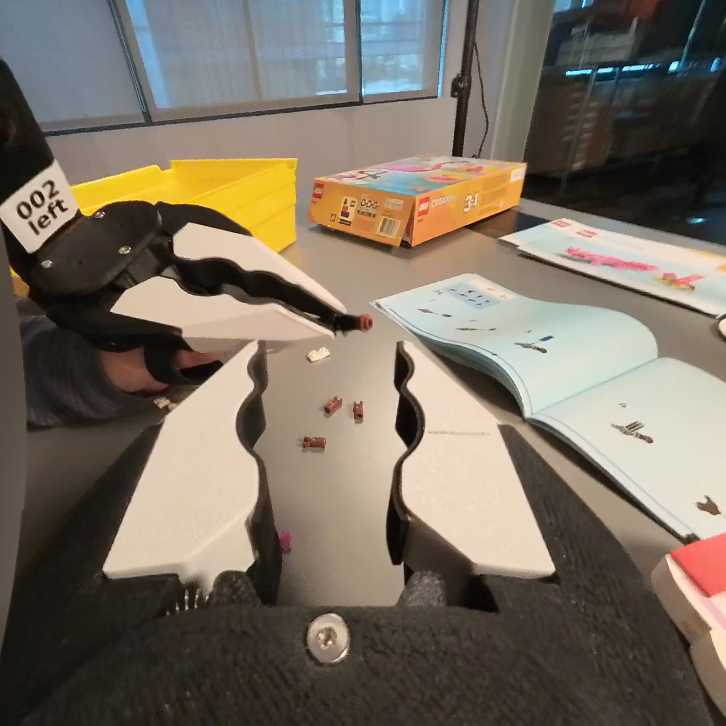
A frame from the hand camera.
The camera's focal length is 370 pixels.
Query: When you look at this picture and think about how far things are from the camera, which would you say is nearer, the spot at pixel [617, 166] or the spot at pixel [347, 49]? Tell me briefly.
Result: The nearer one is the spot at pixel [347, 49].
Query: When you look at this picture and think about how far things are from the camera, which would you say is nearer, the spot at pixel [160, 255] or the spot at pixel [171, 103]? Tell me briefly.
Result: The nearer one is the spot at pixel [160, 255].
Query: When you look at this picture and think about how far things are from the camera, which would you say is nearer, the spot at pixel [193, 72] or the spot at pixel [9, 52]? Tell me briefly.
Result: The nearer one is the spot at pixel [9, 52].
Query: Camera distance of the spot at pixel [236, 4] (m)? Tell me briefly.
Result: About 2.36 m from the camera.
